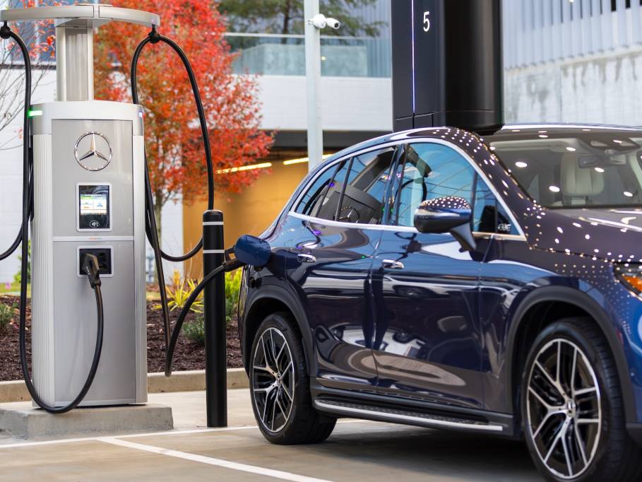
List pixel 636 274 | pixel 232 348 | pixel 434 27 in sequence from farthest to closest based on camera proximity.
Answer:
1. pixel 232 348
2. pixel 434 27
3. pixel 636 274

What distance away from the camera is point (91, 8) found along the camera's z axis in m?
8.76

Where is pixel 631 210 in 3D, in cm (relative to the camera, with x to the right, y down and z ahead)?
(146, -14, 612)

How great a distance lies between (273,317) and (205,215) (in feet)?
4.43

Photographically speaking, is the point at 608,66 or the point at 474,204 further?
the point at 608,66

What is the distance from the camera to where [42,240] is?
8.81 metres

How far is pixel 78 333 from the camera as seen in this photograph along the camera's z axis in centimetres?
886

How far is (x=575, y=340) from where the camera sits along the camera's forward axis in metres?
5.67

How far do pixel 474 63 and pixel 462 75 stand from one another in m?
0.14

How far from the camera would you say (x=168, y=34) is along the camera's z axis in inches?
887

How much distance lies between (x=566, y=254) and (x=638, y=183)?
1013 millimetres

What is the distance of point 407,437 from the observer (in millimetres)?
8312

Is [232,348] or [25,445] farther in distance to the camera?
[232,348]

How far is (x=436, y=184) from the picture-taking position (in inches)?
273

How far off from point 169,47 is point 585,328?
58.5ft

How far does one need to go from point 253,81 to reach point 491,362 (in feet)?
63.0

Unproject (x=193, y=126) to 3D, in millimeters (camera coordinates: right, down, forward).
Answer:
(-2442, -2205, 24925)

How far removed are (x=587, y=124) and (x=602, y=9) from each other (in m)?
16.6

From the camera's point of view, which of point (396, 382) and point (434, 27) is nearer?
point (396, 382)

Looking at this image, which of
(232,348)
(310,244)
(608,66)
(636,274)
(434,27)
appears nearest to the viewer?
(636,274)

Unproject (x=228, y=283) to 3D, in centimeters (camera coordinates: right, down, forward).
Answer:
(-103, 48, 1446)

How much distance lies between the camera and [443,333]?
6442 mm

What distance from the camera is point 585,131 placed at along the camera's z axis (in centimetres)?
699
